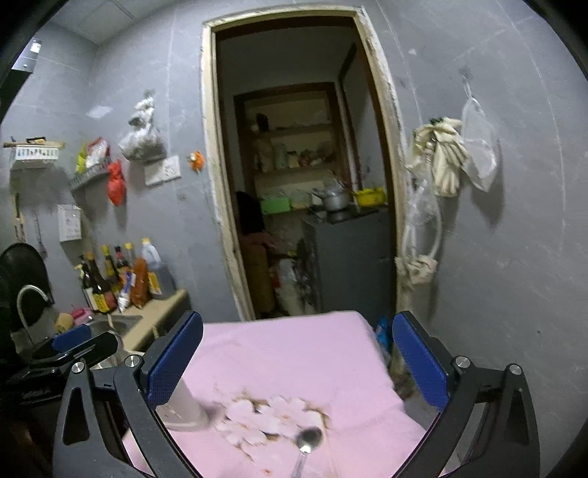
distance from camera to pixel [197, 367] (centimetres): 41
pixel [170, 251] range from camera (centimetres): 85
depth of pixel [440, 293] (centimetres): 80
